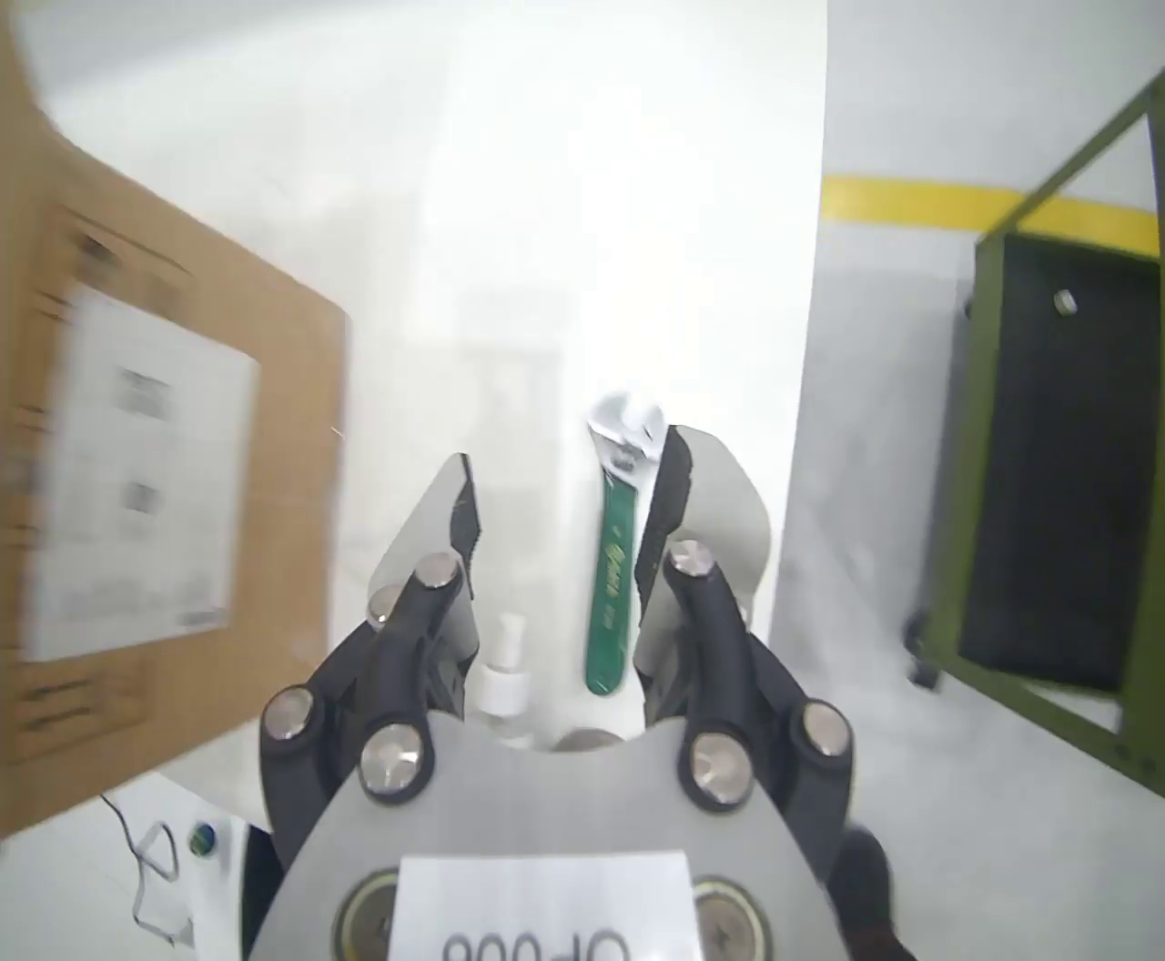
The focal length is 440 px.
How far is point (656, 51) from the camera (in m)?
0.239
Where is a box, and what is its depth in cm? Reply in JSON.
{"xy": [103, 702], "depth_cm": 14.9}
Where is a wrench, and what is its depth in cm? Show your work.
Location: (629, 431)
Edges: (624, 673), (627, 393)
Size in the image = √((627 − 624)² + (673 − 393)²) = 280 px
Physical size ≈ 14.0 cm
Depth = focal length × physical size / size in the image = 440 × 14.0 / 280 = 22.0 cm
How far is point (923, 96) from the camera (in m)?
0.770
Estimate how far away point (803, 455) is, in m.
0.766
